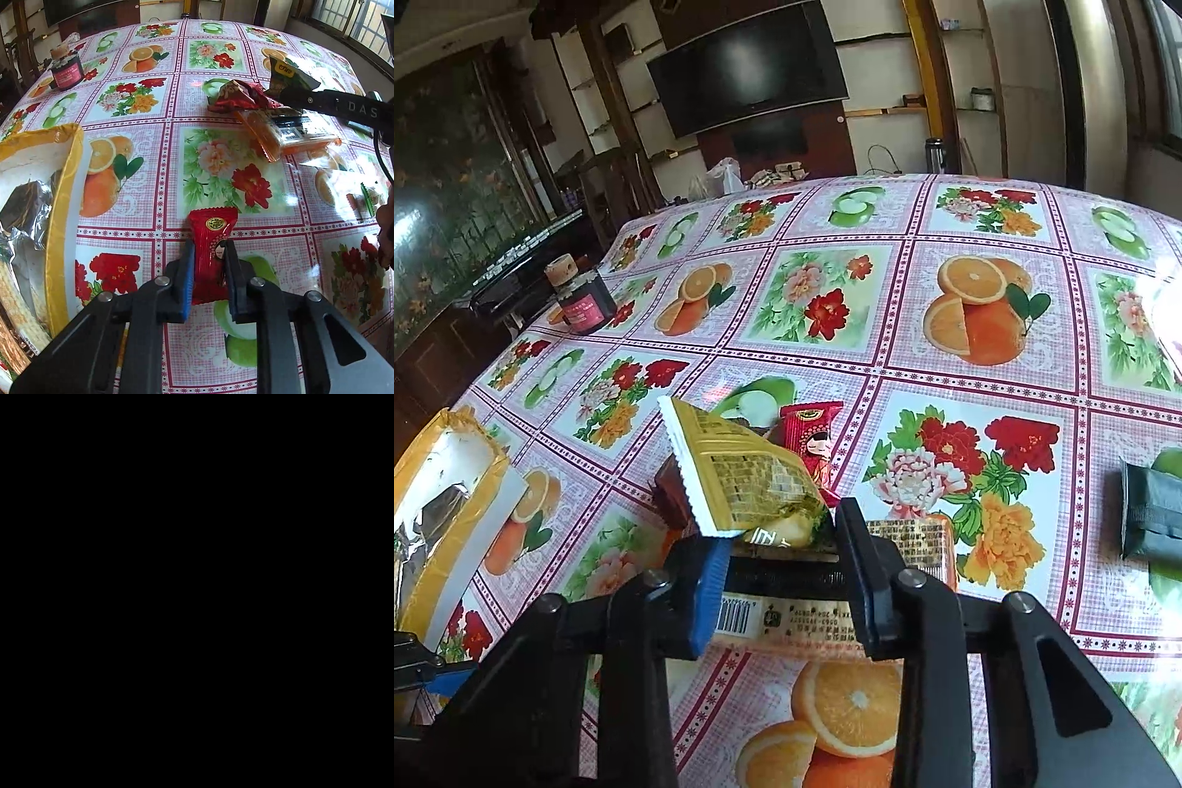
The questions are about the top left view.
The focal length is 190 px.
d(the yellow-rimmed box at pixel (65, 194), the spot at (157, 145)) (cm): 9.3
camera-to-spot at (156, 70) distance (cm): 24.1
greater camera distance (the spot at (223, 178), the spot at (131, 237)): spot at (223, 178)
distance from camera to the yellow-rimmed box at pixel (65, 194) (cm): 10.7
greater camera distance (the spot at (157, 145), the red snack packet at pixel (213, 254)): spot at (157, 145)
